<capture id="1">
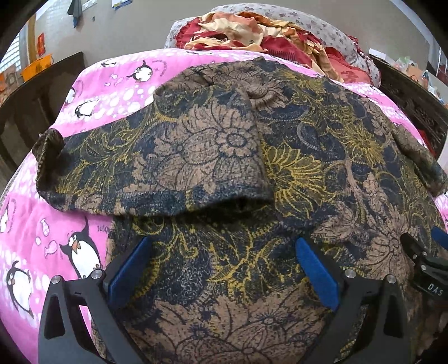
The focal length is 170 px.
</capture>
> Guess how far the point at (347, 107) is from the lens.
Roughly 0.204m from the viewpoint.
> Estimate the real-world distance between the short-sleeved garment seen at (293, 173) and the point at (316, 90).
Around 0.176m, point to point.
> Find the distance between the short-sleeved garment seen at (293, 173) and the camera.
It's roughly 0.142m from the lens.
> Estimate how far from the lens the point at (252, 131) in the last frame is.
About 0.128m.
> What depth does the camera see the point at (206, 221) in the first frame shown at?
It's about 0.110m away.
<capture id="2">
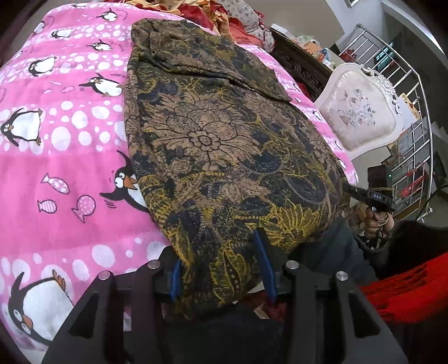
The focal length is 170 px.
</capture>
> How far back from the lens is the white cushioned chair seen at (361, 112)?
Estimated at 0.614m.
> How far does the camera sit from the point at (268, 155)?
It's about 0.205m away.
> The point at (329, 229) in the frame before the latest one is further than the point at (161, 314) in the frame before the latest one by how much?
The point at (329, 229) in the frame before the latest one sits 0.030m further back.
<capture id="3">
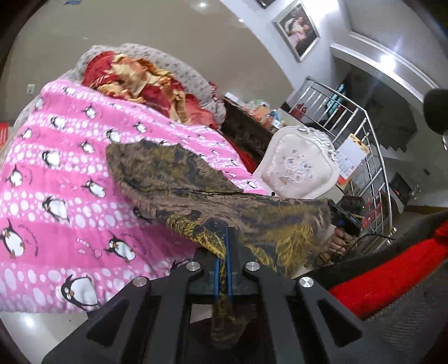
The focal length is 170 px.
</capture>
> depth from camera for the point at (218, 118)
Roughly 1.509m from the viewpoint.
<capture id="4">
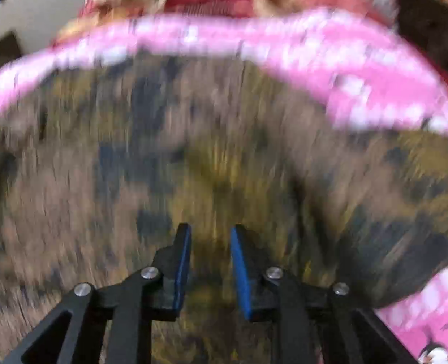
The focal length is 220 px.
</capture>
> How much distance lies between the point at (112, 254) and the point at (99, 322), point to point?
It comes to 0.076m.
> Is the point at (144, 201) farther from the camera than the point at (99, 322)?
yes
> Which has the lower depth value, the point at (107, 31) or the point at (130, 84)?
The point at (130, 84) is nearer.
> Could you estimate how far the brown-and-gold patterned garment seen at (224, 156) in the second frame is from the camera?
About 0.168m from the camera.
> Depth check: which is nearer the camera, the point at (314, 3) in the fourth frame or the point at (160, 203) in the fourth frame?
Looks like the point at (160, 203) in the fourth frame.
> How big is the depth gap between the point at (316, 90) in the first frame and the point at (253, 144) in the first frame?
by 0.091m
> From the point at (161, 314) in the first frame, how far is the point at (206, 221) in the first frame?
I get 0.067m.
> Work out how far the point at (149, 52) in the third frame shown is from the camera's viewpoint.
Depth: 0.827m.
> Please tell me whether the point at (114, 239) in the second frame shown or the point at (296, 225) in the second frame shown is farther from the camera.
The point at (296, 225) in the second frame shown is more distant.
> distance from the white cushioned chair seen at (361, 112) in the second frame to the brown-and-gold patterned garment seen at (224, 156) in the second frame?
Close to 0.912m.
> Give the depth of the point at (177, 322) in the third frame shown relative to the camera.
Maybe 0.043m.
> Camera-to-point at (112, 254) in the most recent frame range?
It's 0.130m away.
